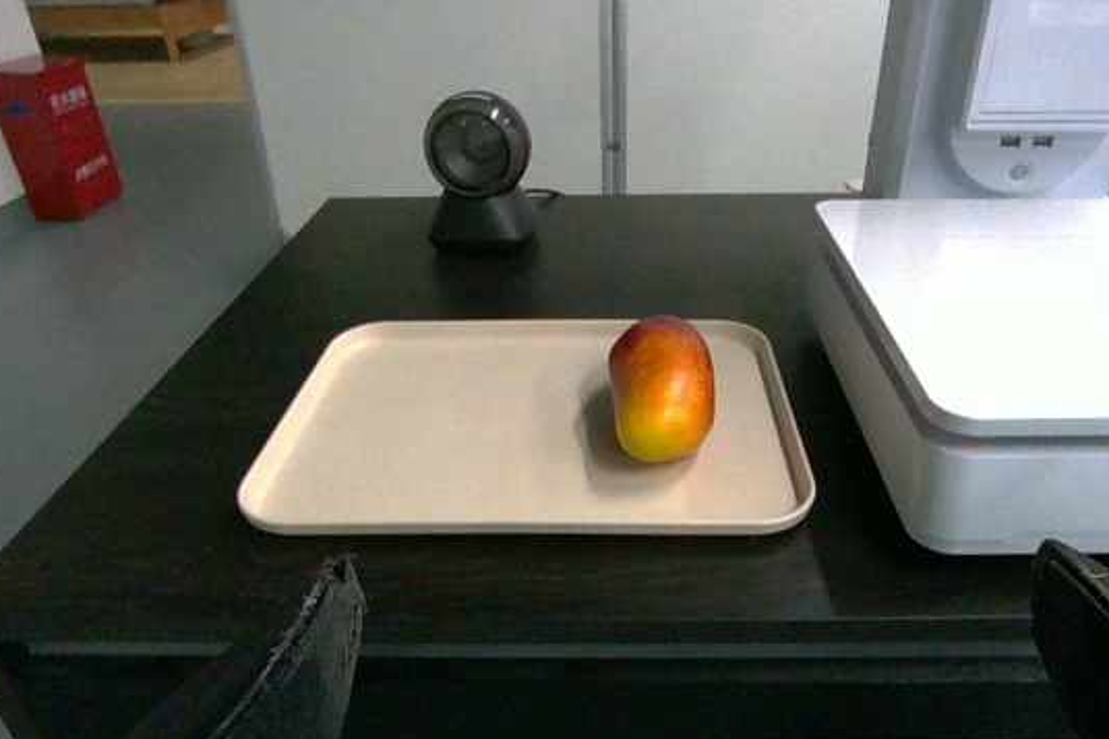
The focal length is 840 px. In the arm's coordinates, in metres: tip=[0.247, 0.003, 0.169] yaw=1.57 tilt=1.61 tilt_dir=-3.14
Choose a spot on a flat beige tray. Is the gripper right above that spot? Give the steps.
Flat beige tray: at (456, 429)
Going straight down, the gripper lands: below the image
Error right in the image ≈ -0.102 m
Error up in the image ≈ 0.350 m
Image right, in the arm's axes = (cos(yaw), sin(yaw)) = (cos(1.57), sin(1.57)) = (0.001, 1.000)
Image up, in the arm's axes = (-sin(yaw), cos(yaw)) = (-1.000, 0.001)
Move = error right · image right + error up · image up = -0.102 · (0.001, 1.000) + 0.350 · (-1.000, 0.001) = (-0.350, -0.102) m
Target = tip + move = (0.247, 0.003) + (-0.350, -0.102) = (-0.103, -0.099) m
Distance to move = √((-0.350)² + (-0.102)²) = 0.365 m
Lined up (within 0.02 m)? 0.365 ≥ 0.02, so no
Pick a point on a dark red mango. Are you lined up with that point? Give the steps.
Dark red mango: at (661, 388)
Going straight down, the gripper lands: below the image
Error right in the image ≈ 0.017 m
Error up in the image ≈ 0.313 m
Image right, in the arm's axes = (cos(yaw), sin(yaw)) = (cos(1.57), sin(1.57)) = (0.001, 1.000)
Image up, in the arm's axes = (-sin(yaw), cos(yaw)) = (-1.000, 0.001)
Move = error right · image right + error up · image up = 0.017 · (0.001, 1.000) + 0.313 · (-1.000, 0.001) = (-0.313, 0.017) m
Target = tip + move = (0.247, 0.003) + (-0.313, 0.017) = (-0.066, 0.020) m
Distance to move = √((-0.313)² + 0.017²) = 0.313 m
Lined up (within 0.02 m)? 0.313 ≥ 0.02, so no
